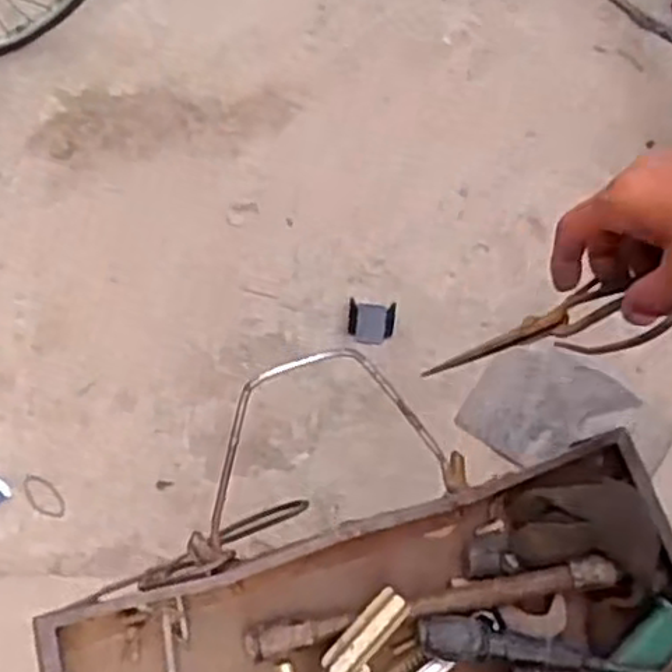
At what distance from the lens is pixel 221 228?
1.54 meters

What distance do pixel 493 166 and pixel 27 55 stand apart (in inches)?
36.98

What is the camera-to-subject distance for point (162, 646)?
0.58 meters

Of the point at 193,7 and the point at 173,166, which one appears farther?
the point at 193,7

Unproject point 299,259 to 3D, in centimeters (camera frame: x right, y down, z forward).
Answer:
(-6.3, -13.4, 151.7)

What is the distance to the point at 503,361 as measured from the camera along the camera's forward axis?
1.43 meters

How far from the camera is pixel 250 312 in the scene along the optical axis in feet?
4.82

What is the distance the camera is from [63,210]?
1.54 meters

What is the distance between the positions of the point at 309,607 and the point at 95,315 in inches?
37.94

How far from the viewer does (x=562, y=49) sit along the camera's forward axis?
1.73m

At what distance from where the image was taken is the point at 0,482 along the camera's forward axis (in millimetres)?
1341

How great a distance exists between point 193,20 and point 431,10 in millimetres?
491

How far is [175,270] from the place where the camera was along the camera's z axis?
1493 mm

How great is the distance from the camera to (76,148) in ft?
5.28

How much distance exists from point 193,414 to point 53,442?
214 millimetres

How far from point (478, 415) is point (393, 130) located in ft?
1.91

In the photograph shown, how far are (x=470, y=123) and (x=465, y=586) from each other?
123.1 cm

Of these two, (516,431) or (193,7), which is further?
(193,7)

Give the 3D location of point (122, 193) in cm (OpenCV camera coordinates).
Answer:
(-38.4, -25.7, 156.5)

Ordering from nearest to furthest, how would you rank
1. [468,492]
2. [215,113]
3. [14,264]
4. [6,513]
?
[468,492] < [6,513] < [14,264] < [215,113]

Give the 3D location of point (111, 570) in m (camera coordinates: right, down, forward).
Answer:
(-0.323, 0.335, 1.302)

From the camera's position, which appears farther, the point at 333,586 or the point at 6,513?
the point at 6,513

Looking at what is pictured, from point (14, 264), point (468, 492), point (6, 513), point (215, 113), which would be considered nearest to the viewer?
point (468, 492)
